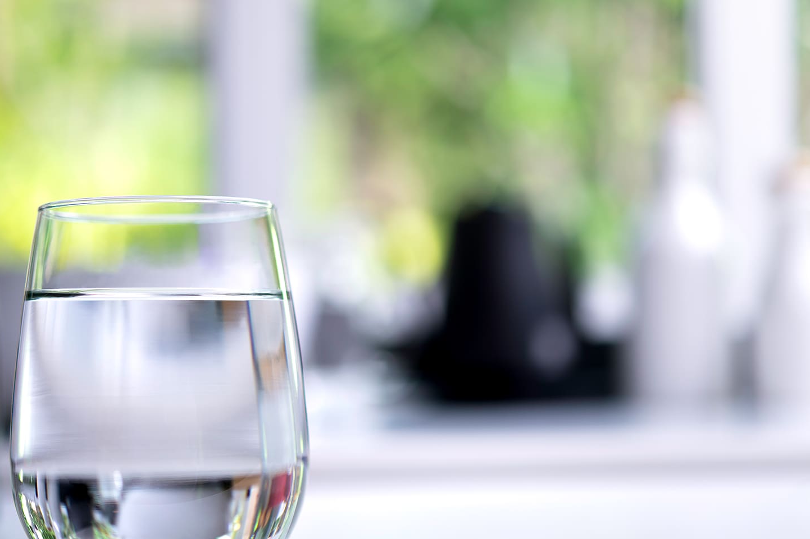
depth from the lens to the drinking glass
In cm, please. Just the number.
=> 47.7
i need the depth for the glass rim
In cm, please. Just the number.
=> 48.5
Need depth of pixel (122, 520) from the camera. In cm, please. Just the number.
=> 47.5
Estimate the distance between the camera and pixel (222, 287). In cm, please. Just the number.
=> 48.6
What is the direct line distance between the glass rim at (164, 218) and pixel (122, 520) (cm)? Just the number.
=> 8.8
